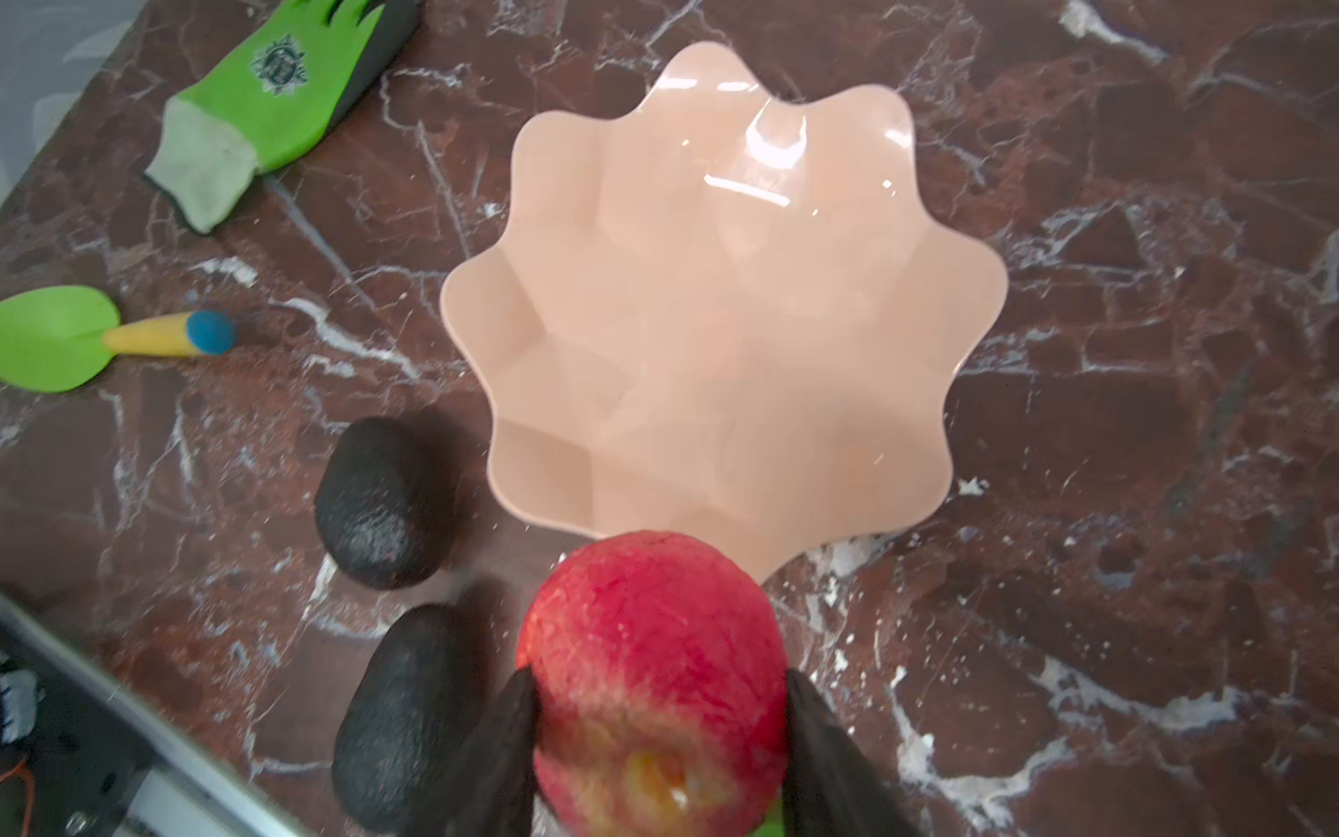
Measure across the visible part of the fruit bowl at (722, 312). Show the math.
Real span ≈ 23.6 cm
Edge pixels: (489, 249), (957, 368)
Span in the image = sqrt((957 - 489)^2 + (368 - 249)^2) = 483 px
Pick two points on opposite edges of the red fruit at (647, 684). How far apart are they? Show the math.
Real span ≈ 4.2 cm
Edge pixels: (538, 684), (784, 684)
Span in the image = 784 - 538 = 246 px
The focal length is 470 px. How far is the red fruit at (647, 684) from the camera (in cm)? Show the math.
Distance = focal length * real span / span in the image = 470 * 4.2 / 246 = 8.0 cm
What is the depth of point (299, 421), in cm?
30.2
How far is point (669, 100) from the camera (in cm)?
25.5
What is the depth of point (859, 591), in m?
0.25
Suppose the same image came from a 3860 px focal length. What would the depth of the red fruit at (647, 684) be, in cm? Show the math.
Distance = focal length * real span / span in the image = 3860 * 4.2 / 246 = 65.9 cm
